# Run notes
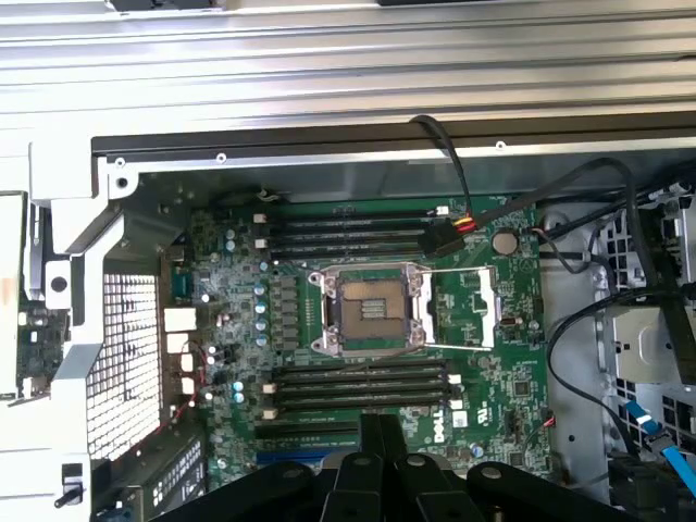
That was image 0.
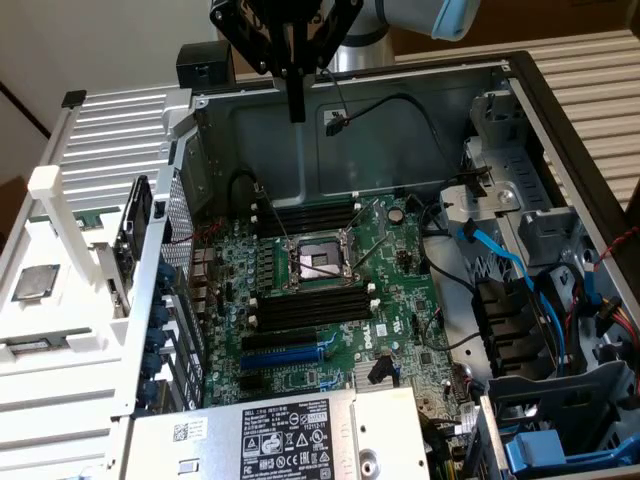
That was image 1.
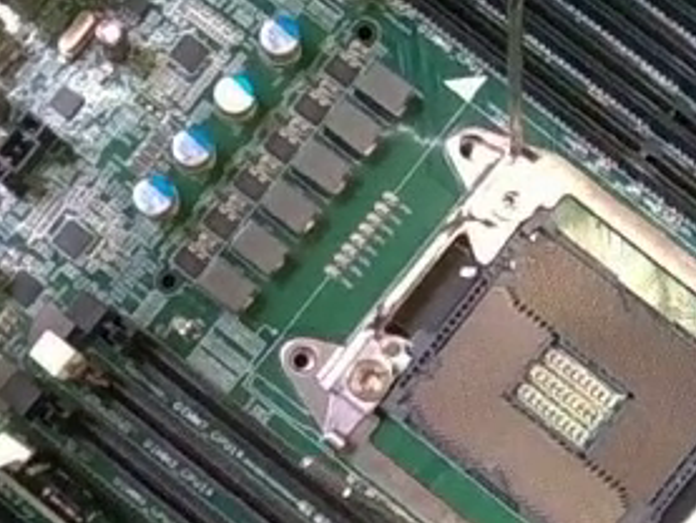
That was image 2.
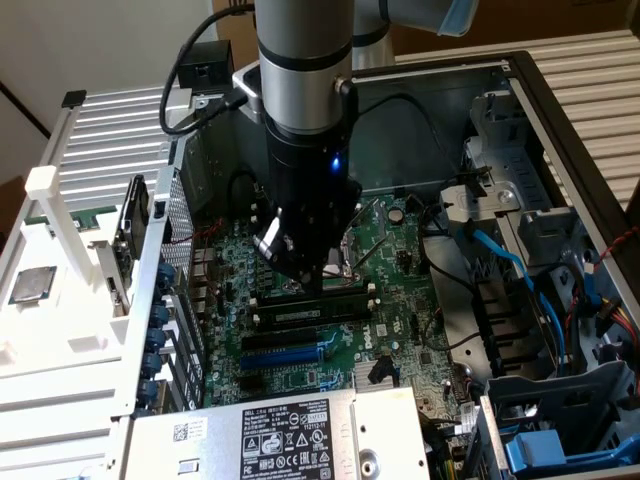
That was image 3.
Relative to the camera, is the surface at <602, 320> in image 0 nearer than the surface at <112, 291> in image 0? nope
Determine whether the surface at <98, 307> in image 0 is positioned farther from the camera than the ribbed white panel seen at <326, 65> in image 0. nope
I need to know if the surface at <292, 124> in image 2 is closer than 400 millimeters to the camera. yep
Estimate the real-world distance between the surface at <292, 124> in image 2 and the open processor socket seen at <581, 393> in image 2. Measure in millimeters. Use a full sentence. From the surface at <292, 124> in image 2 to the open processor socket seen at <581, 393> in image 2 it is 82 millimeters.
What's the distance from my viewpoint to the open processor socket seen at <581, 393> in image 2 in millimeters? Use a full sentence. The depth of the open processor socket seen at <581, 393> in image 2 is 212 millimeters.
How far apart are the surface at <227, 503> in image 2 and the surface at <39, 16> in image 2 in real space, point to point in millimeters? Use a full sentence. The surface at <39, 16> in image 2 lies at a distance from the surface at <227, 503> in image 2 of about 112 millimeters.
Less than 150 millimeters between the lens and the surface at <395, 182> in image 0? nope
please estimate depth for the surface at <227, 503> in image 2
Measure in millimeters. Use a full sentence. The image puts the surface at <227, 503> in image 2 at a depth of 203 millimeters.
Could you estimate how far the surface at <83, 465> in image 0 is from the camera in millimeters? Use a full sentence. By my estimate, the surface at <83, 465> in image 0 is 204 millimeters from the camera.
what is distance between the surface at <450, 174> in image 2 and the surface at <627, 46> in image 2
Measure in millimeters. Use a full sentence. The 3D distance between the surface at <450, 174> in image 2 and the surface at <627, 46> in image 2 comes to 45 millimeters.
